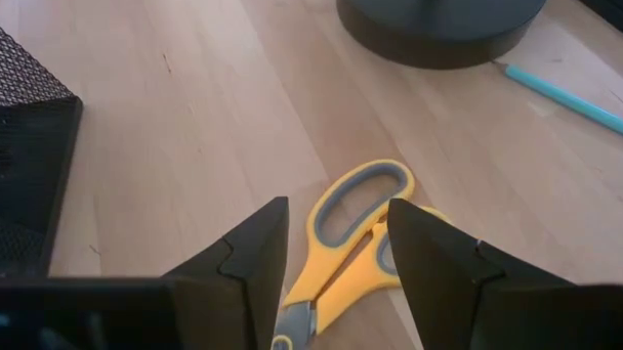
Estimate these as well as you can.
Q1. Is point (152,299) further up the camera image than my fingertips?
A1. No.

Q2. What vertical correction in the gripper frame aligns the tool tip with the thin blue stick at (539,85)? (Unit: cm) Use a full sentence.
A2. The TCP, moving up or down in the gripper's own frame to center on the thin blue stick at (539,85), needs to go 2.9 centimeters up.

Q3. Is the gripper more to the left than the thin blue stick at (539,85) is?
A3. yes

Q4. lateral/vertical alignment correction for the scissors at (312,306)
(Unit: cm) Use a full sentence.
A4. The in-plane displacement between the gripper axis and the scissors at (312,306) amounts to 0.8 centimeters left and 6.4 centimeters down.

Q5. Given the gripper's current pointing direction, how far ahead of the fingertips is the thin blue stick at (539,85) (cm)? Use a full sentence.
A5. For the fingertips to be even with the thin blue stick at (539,85), the arm must advance 12.8 centimeters.

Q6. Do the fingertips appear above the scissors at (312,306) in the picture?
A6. Yes.

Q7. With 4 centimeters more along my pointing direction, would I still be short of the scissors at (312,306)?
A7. no

